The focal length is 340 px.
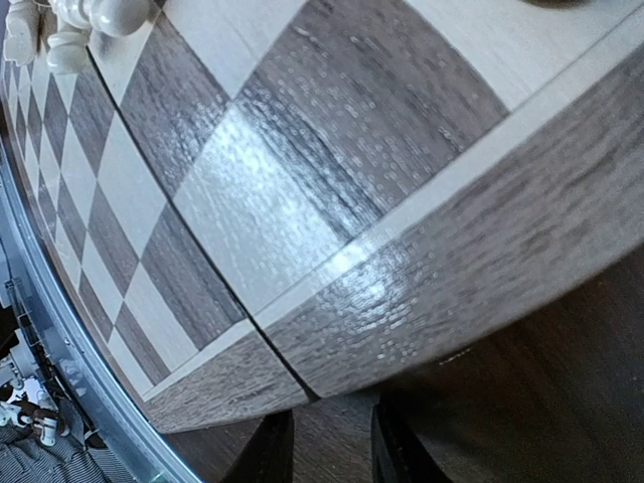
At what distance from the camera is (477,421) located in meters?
0.078

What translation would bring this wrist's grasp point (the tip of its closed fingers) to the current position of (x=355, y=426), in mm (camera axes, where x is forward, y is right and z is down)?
(10, 8, 8)

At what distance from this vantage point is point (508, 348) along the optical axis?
0.223 feet

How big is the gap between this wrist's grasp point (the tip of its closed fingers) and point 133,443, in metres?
0.387

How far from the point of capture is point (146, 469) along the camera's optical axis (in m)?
0.363

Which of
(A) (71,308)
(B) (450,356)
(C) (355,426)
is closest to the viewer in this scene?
(B) (450,356)

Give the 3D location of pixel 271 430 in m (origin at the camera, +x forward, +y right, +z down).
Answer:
(0.076, -0.014, 0.048)

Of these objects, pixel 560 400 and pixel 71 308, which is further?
pixel 71 308

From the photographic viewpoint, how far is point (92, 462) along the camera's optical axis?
68.6cm

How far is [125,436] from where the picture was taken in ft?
1.095

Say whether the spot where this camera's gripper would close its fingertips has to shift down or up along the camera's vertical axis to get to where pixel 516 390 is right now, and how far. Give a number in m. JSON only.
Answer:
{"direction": "up", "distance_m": 0.017}

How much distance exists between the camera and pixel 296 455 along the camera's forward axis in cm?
12.8

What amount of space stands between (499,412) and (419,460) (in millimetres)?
28

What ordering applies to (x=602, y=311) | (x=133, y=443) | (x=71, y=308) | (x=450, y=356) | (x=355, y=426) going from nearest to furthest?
1. (x=602, y=311)
2. (x=450, y=356)
3. (x=355, y=426)
4. (x=71, y=308)
5. (x=133, y=443)

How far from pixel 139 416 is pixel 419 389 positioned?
27.7 cm

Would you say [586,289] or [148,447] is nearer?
[586,289]

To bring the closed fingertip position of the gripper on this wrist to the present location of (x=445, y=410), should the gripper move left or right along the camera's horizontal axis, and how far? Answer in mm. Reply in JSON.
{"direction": "right", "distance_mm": 31}

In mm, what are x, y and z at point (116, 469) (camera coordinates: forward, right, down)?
(707, -617, 675)

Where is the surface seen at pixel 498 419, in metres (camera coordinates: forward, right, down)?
(0.074, 0.046, 0.048)

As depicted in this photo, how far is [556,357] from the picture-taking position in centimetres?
6.2

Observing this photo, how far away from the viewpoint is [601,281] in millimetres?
53

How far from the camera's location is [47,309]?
0.338m

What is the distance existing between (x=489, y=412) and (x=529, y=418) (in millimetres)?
11

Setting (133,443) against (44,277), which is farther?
(133,443)

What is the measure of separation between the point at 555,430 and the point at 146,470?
20.81 inches

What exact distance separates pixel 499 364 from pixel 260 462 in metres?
0.059

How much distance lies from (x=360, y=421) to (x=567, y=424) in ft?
0.208
